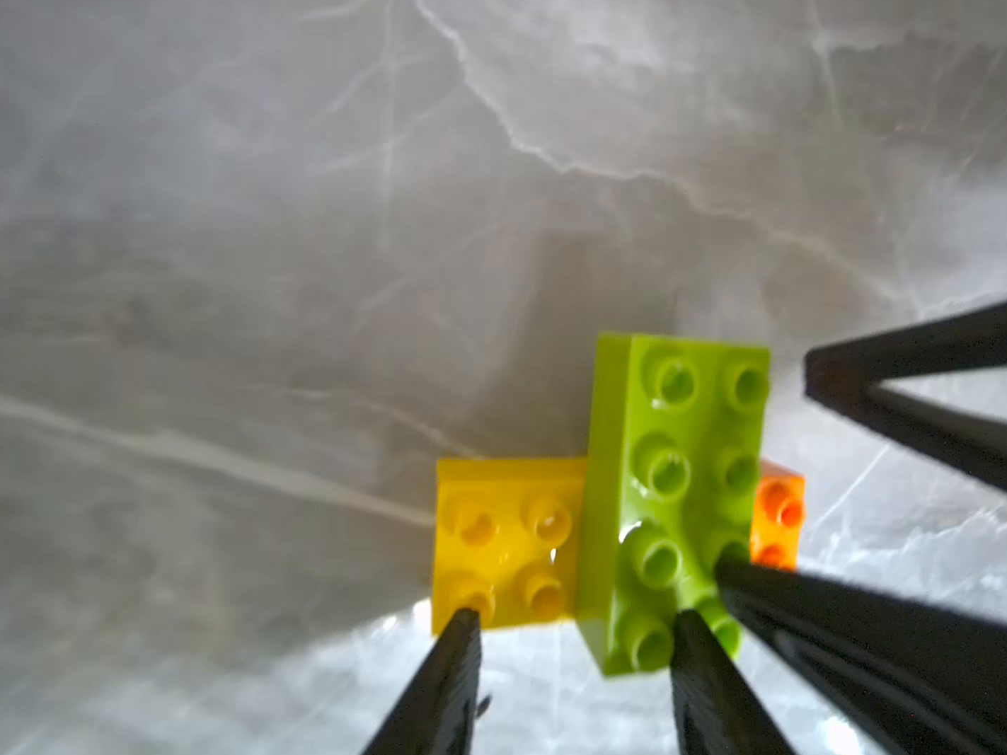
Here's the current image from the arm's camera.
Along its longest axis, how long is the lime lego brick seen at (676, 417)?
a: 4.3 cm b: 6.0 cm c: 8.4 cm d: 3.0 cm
b
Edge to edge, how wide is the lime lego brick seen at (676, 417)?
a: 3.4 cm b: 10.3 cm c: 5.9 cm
a
